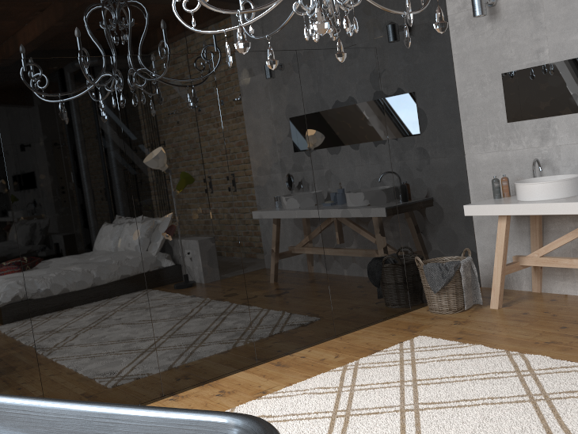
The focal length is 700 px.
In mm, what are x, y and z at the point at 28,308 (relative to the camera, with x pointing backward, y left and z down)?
(-3692, 1360, 476)

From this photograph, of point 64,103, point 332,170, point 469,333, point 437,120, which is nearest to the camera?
point 64,103

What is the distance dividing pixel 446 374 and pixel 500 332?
0.84 metres

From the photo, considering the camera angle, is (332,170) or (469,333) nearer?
(469,333)

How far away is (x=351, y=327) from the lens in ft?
16.4

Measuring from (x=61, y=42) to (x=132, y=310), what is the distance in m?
1.54

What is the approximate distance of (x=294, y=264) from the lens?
4700 mm

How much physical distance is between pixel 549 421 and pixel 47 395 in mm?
2499

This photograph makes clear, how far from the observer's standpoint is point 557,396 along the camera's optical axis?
3317 millimetres

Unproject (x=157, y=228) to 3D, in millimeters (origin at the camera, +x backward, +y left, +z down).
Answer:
(-4119, 771, 66)

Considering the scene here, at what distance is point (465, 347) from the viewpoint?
4.24 m

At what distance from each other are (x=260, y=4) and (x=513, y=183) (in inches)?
93.4

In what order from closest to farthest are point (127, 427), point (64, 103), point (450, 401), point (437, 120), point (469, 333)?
point (127, 427)
point (450, 401)
point (64, 103)
point (469, 333)
point (437, 120)

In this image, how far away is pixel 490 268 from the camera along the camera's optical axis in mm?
5704

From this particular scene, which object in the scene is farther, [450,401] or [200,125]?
[200,125]

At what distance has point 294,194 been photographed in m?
4.70

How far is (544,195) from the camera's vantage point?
4673 millimetres

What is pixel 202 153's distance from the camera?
4302 millimetres

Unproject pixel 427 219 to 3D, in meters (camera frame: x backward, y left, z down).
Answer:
(-5.46, -1.08, 0.02)

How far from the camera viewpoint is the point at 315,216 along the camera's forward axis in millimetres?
4809

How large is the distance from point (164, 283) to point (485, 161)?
2.83m

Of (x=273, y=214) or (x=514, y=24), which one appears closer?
(x=273, y=214)

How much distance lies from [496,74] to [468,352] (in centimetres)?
231
